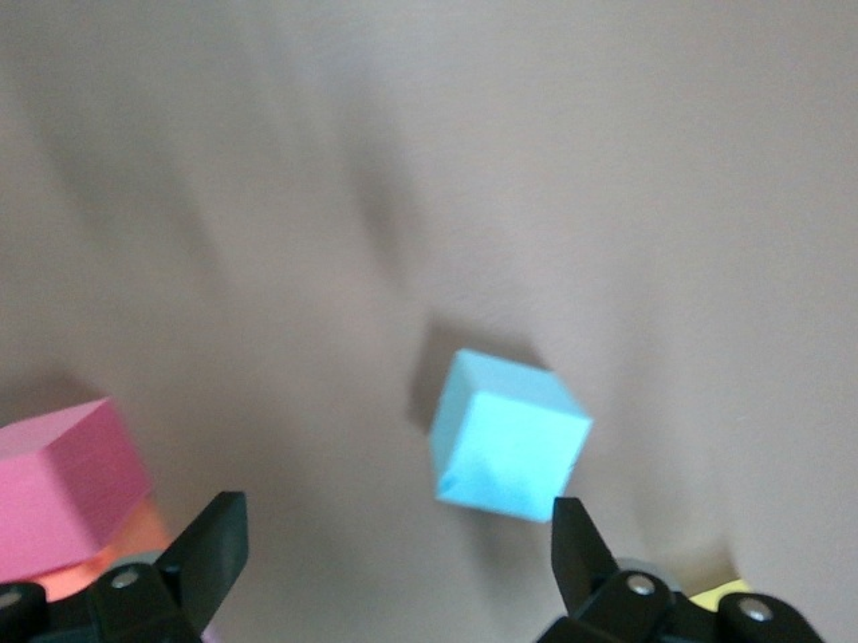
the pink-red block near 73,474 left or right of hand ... left
